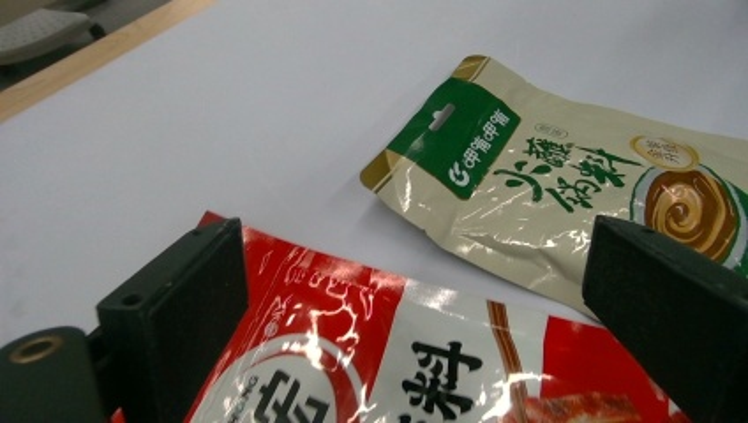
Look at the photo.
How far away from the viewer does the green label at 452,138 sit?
7.9 in
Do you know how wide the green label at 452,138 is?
1.9 in
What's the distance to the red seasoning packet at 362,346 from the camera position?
6.0 in
